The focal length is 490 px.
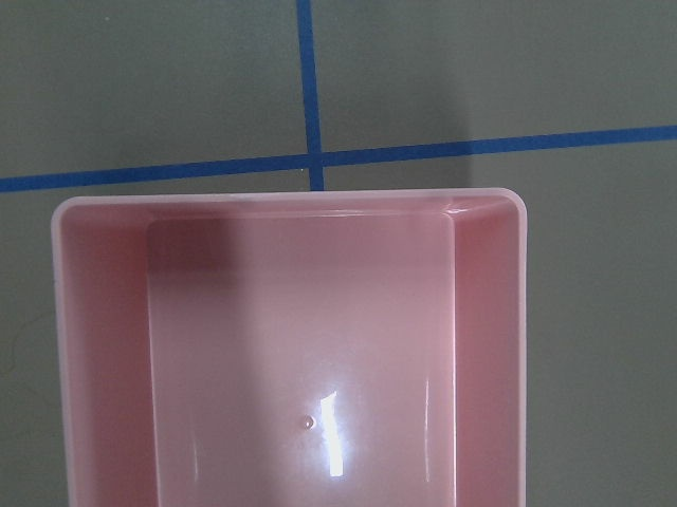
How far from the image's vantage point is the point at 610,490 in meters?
0.378

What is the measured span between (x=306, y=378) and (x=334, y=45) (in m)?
0.242

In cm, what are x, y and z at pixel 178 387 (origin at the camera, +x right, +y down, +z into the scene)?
(-11.8, 9.9, 35.8)

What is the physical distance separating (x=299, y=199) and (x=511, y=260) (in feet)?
0.394

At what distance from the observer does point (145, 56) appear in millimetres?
344

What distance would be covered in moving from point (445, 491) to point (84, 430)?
25.8cm

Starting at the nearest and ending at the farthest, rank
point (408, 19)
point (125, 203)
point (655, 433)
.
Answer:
point (125, 203), point (408, 19), point (655, 433)

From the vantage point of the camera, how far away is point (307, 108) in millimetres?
350

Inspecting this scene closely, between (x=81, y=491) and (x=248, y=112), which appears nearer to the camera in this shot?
(x=81, y=491)

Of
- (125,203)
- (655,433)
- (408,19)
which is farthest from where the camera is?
(655,433)

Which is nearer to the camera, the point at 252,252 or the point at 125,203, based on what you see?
the point at 125,203

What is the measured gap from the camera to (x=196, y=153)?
13.80 inches

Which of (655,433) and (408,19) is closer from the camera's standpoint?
(408,19)

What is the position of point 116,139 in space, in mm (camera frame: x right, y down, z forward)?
(-159, -80, 348)

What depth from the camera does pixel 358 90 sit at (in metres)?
0.350

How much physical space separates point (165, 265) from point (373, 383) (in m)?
0.175

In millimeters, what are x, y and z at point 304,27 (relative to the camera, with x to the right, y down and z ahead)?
(-25, -159, 346)

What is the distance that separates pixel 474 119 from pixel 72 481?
1.108ft

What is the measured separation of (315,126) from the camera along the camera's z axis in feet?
1.153

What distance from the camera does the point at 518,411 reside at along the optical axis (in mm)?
267

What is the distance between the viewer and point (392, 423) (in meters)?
0.365

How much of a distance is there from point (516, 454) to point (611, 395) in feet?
0.489

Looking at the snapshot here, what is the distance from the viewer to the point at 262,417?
0.362 m
